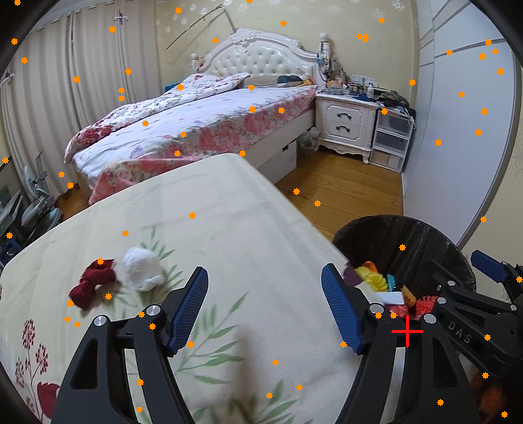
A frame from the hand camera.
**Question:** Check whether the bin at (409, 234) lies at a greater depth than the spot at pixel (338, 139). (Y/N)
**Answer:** N.

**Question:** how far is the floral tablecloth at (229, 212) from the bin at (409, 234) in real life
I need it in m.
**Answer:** 0.31

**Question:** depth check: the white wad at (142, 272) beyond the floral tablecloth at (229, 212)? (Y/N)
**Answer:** N.

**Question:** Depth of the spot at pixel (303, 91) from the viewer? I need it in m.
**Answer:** 1.30

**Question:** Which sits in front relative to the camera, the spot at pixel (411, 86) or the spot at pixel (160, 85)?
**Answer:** spot at pixel (411, 86)

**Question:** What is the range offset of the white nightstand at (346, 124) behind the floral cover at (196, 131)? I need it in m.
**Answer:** 0.80

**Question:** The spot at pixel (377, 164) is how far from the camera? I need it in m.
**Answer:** 1.54

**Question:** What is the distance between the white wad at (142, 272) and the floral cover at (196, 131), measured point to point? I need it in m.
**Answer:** 0.63

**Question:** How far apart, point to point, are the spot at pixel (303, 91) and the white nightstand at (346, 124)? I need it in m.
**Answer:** 0.45

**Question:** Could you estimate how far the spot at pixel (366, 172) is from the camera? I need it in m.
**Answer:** 1.47

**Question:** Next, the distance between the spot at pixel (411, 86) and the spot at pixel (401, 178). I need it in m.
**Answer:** 0.94

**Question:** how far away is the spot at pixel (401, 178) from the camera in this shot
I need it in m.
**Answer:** 1.39

